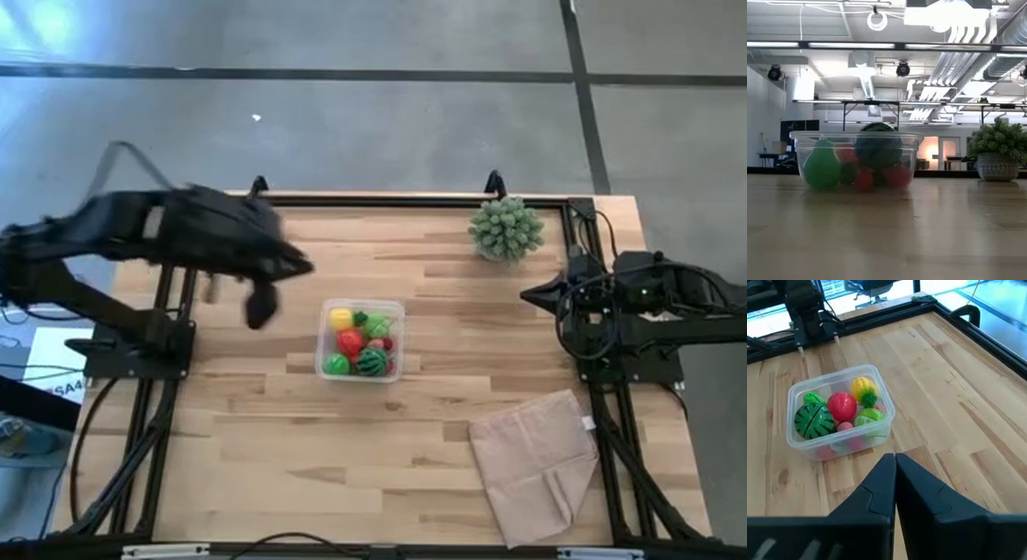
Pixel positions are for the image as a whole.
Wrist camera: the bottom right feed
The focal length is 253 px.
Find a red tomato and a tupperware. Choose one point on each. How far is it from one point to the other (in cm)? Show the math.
Red tomato: pixel (842, 407), depth ≈ 43.3 cm
Tupperware: pixel (853, 448), depth ≈ 41.0 cm
Difference across the image ≈ 7.1 cm
Depth difference = 43.3 − 41.0 = 2.3 cm
Total distance = √(difference across the image² + depth difference²) = √(7.1² + 2.3²) = 7.5 cm
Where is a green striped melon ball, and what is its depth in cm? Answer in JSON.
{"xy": [811, 420], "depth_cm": 38.4}
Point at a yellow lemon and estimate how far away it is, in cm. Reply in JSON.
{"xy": [861, 385], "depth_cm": 45.3}
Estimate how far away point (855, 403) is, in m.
0.450
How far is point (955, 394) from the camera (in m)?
0.480
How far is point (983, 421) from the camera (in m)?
0.419
